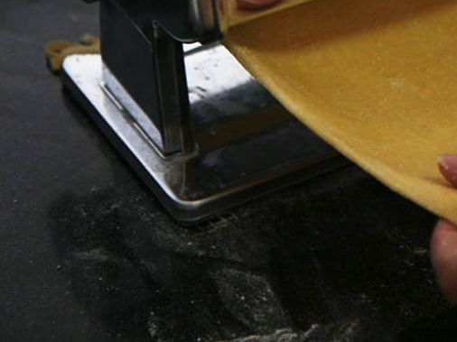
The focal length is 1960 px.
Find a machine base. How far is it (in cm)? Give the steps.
Position in the image: (219, 133)
Endpoints: (68, 89), (344, 162)
Span in the image = sqrt((344 - 68)^2 + (162 - 89)^2) = 285 px
Physical span: about 14.6 cm
Depth = focal length * physical span / span in the image = 1960 * 14.6 / 285 = 100.4 cm
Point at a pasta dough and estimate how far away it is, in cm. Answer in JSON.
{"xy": [423, 59], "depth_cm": 93.8}
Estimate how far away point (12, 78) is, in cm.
105.3
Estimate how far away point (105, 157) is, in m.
1.003
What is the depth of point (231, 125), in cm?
100.3
